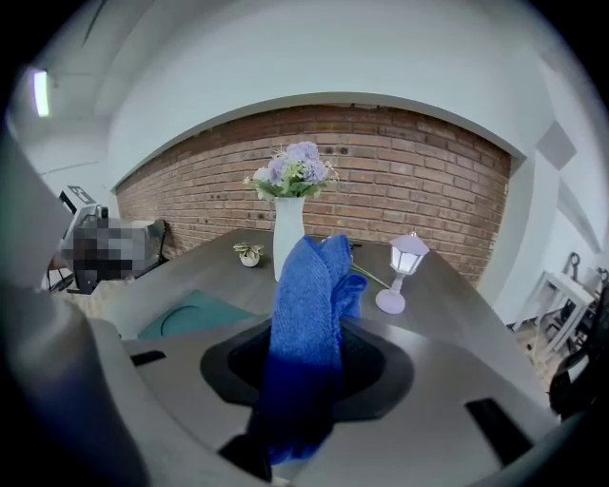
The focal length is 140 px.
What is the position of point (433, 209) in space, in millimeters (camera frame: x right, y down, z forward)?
(633, -172, 574)

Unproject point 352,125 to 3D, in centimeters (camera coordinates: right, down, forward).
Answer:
(21.3, -56.0, 54.6)

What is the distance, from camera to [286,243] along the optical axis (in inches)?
13.78

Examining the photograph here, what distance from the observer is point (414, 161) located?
20.80 inches

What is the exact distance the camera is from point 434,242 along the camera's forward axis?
0.622 meters

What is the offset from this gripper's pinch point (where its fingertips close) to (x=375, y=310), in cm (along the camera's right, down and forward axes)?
(16.7, 10.5, 19.5)

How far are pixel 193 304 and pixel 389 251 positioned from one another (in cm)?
71.3

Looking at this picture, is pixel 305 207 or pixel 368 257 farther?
pixel 305 207

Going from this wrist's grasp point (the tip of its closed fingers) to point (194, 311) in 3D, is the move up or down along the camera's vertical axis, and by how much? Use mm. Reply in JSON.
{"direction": "down", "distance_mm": 65}

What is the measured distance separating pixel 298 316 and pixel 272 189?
0.916ft

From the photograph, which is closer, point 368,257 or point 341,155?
point 368,257

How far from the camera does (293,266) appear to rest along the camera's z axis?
0.099 meters

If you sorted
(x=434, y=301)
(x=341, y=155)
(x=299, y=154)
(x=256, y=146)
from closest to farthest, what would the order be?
(x=299, y=154) < (x=434, y=301) < (x=341, y=155) < (x=256, y=146)

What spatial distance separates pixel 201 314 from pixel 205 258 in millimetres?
395

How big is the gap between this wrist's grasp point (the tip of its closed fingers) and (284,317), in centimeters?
3.2

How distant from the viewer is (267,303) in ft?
1.054

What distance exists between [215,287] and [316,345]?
1.307 ft

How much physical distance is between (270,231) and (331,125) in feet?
2.163

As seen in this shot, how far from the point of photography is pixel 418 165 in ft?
1.734

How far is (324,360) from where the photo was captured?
6.7 centimetres

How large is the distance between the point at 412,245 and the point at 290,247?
10.49 inches

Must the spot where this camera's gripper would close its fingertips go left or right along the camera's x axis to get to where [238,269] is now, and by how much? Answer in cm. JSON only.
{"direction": "left", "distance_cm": 22.5}

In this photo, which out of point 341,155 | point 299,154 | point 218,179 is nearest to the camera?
point 299,154

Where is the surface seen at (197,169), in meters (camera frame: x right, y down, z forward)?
(-0.809, -0.546, 0.835)

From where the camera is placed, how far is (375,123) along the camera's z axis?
1.690 ft

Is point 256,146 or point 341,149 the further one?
point 256,146

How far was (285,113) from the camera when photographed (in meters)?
0.591
